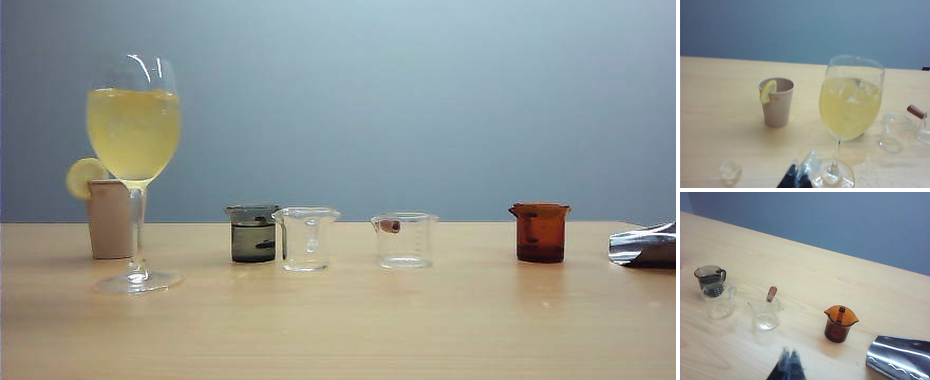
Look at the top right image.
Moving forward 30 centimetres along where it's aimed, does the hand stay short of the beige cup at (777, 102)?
No

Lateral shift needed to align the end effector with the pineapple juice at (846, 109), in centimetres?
4.4 to the right

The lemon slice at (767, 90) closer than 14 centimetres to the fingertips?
No

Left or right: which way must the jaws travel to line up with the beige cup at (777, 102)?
left

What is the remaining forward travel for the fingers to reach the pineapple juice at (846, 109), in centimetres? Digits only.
11.5

